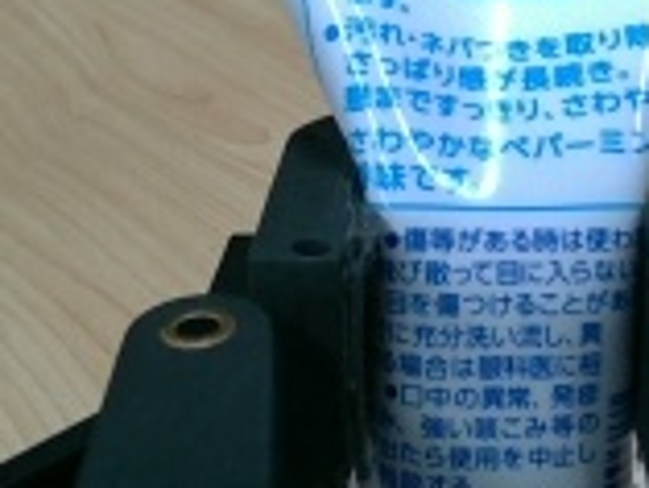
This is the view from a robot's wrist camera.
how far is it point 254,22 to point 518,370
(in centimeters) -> 39.3 cm
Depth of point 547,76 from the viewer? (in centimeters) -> 8.1 cm
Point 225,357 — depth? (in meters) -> 0.069 m
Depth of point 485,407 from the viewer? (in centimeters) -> 8.5 cm
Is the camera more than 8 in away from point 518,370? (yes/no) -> No
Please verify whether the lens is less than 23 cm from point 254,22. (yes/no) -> No
